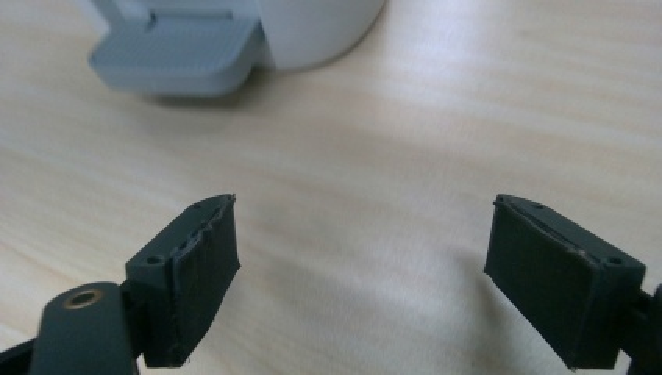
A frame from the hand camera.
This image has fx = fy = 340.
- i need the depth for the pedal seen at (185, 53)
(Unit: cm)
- Looking through the camera, the pedal seen at (185, 53) is about 13.1 cm away.
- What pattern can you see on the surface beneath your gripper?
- It has a pale wood-grain pattern with soft streaks.
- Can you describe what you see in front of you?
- I see a pale wooden surface with light, streaky grain. My two dark gripper fingers are at the lower left and right, spread apart with nothing between them. At the top left is part of a grey object with a rounded base and a flat, pedal-like piece sticking out.
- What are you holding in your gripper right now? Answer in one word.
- Nothing
